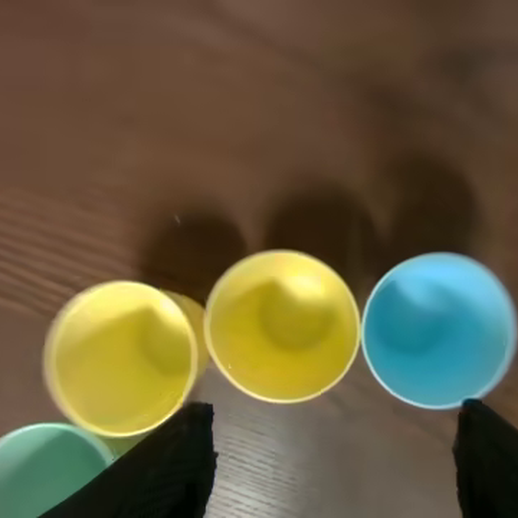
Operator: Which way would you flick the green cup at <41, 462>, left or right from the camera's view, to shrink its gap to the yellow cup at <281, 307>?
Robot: right
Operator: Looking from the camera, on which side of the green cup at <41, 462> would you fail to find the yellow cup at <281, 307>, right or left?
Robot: left
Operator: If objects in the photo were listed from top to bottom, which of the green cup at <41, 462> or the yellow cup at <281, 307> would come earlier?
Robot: the yellow cup
